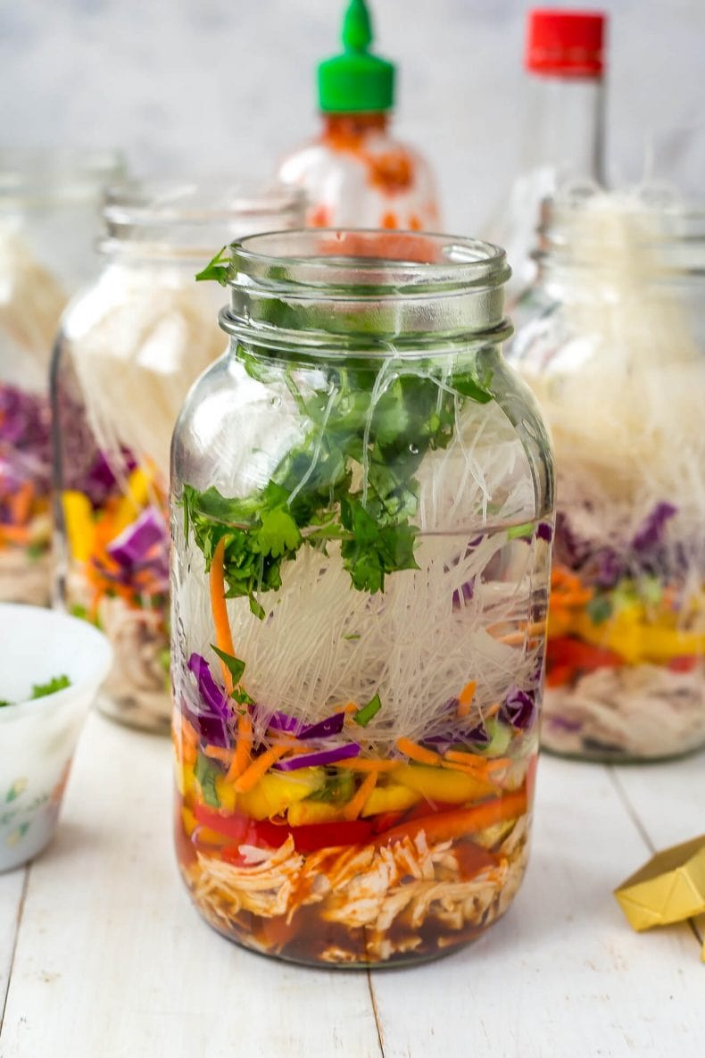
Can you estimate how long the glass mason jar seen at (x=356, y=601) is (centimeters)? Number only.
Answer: 17.5
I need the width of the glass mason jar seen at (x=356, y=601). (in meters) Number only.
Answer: 0.088
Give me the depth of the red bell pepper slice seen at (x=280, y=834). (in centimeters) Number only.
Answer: 49.1
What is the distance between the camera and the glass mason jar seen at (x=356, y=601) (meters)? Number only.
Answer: 0.477
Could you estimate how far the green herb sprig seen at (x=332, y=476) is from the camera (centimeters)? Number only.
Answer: 47.2
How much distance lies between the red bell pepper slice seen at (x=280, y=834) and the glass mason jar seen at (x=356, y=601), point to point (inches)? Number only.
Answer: 2.4
